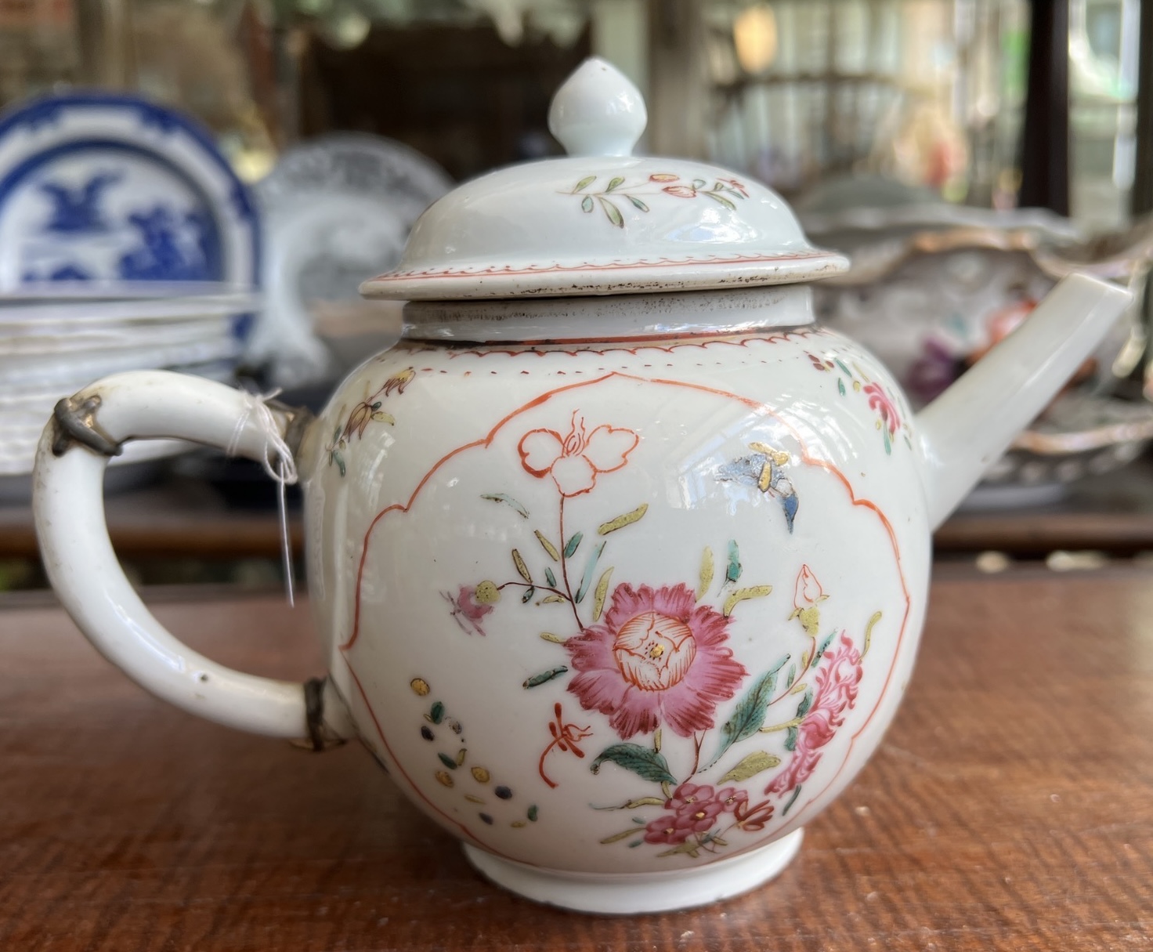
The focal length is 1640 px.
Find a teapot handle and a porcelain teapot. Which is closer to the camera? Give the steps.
Teapot handle: pixel (102, 571), depth ≈ 32.4 cm
Porcelain teapot: pixel (591, 519), depth ≈ 28.9 cm
Comparison: 28.9 < 32.4
Closer: porcelain teapot
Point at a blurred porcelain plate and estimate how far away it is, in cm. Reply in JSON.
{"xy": [356, 175], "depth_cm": 84.7}
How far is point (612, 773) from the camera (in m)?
0.300
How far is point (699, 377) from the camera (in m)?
0.298
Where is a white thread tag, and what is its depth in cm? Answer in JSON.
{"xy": [266, 459], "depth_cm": 33.0}
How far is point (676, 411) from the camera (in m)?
0.294
